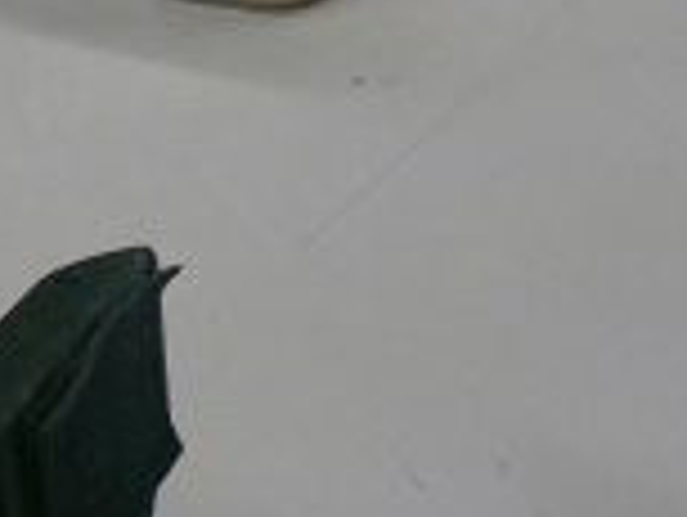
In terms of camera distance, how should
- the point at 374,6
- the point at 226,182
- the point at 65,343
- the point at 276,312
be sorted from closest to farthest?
the point at 65,343 → the point at 276,312 → the point at 226,182 → the point at 374,6

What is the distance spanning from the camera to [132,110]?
31.6 cm

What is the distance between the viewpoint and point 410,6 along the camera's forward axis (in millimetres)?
359

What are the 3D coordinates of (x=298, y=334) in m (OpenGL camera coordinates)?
(-0.010, -0.017, -0.218)

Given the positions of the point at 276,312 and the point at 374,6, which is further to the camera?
the point at 374,6

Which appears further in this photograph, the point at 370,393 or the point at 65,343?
the point at 370,393

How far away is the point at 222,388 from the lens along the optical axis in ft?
0.68

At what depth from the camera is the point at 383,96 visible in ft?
1.00

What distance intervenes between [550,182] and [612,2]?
0.12 meters

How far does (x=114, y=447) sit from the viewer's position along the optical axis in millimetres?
86

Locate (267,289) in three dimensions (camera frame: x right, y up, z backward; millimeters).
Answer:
(-18, -8, -232)

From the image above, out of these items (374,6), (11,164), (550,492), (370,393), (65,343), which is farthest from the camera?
(374,6)

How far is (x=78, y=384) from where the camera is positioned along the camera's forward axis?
79mm

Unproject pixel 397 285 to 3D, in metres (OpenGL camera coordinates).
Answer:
(0.013, -0.006, -0.228)

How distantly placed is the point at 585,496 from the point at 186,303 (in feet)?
0.34

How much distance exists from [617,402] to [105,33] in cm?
25.7

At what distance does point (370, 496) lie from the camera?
17.8 centimetres

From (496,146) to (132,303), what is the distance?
0.643 feet

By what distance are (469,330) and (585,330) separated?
25 mm

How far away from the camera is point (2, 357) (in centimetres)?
7.9

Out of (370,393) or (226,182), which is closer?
(370,393)

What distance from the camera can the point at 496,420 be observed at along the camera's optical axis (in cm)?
19.0

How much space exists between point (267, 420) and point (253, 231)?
68 millimetres
